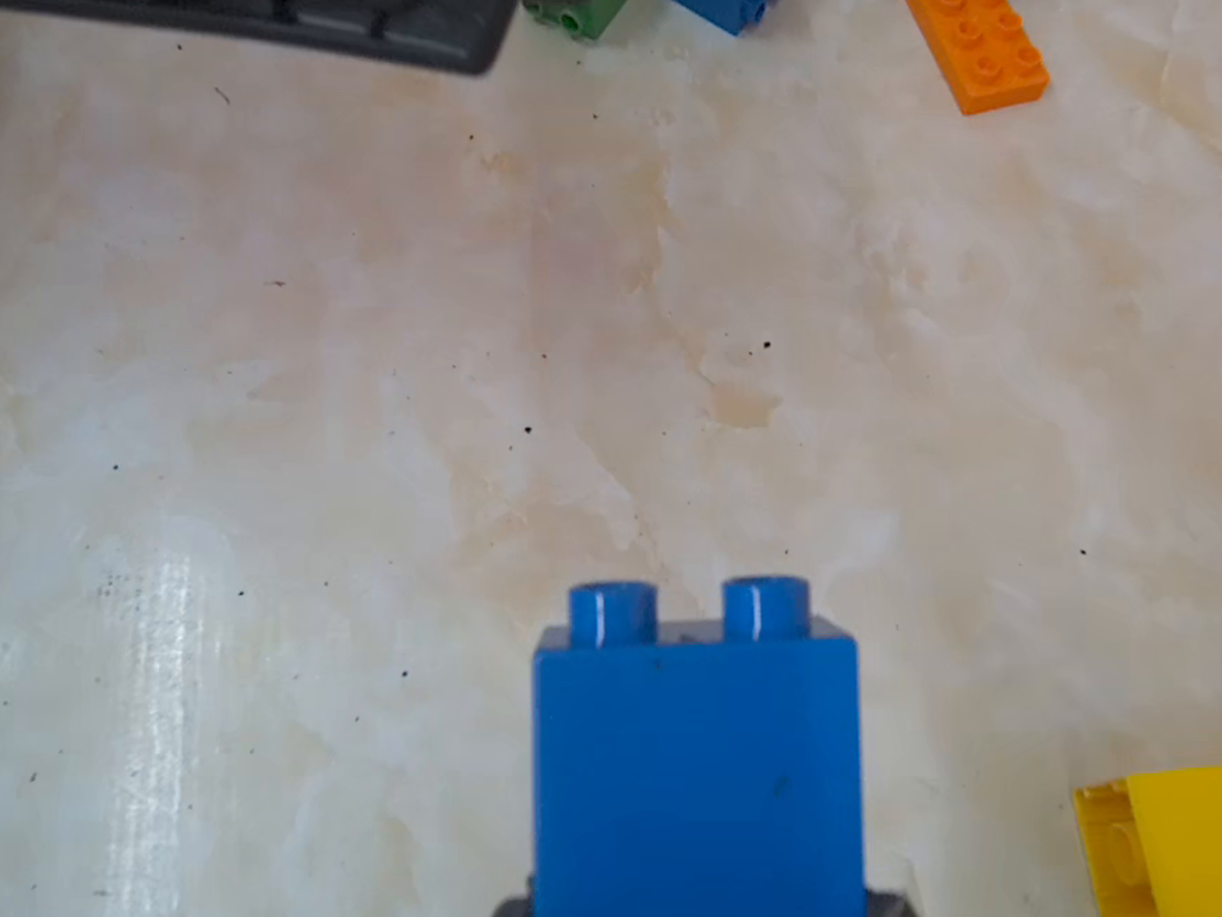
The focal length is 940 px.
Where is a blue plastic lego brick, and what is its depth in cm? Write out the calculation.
Position in the image: (698, 722)
Opposite edges: (535, 842), (862, 831)
Size in pixels = √((862 − 535)² + (842 − 831)²) = 327 px
Physical size ≈ 3.2 cm
Distance from the camera = focal length × physical size ÷ size in pixels = 940 × 3.2 ÷ 327 = 9.2 cm
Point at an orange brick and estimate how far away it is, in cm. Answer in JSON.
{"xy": [977, 36], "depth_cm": 33.8}
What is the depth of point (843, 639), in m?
0.10
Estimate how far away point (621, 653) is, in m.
0.09
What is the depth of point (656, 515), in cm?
27.1
